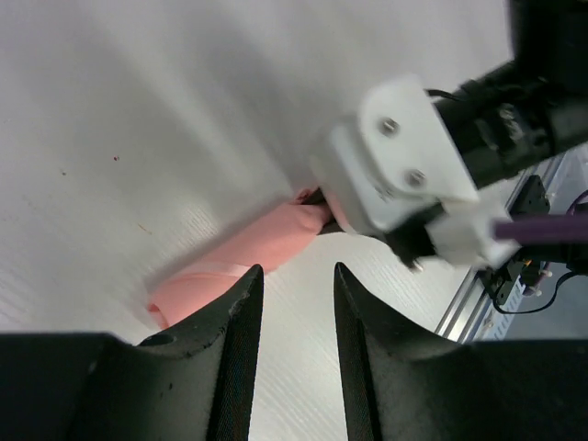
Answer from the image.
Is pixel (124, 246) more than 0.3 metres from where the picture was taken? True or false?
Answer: false
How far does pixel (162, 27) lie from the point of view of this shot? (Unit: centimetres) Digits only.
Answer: 23.0
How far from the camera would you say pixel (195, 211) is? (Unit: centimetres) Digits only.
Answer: 24.8
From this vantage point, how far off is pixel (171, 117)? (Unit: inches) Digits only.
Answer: 9.3
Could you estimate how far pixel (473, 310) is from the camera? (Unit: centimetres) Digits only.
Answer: 45.4
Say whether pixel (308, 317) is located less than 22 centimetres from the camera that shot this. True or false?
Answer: false
